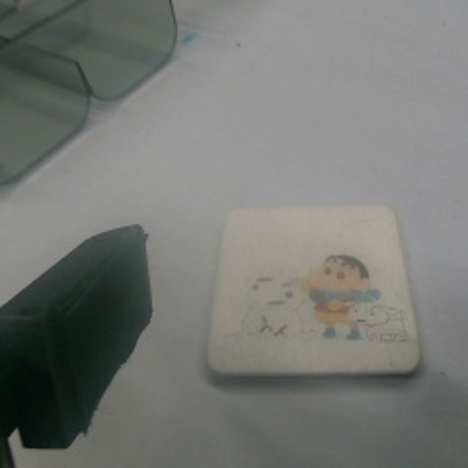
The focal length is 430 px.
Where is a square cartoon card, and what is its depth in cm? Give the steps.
Location: (314, 307)
Edge pixels: (216, 292), (407, 289)
Size in the image = √((407 - 216)² + (292 - 289)²) = 191 px
Physical size ≈ 6.0 cm
Depth = focal length · physical size / size in the image = 430 · 6.0 / 191 = 13.5 cm
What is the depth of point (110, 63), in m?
0.21
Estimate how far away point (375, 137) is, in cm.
17.7
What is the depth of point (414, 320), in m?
0.12
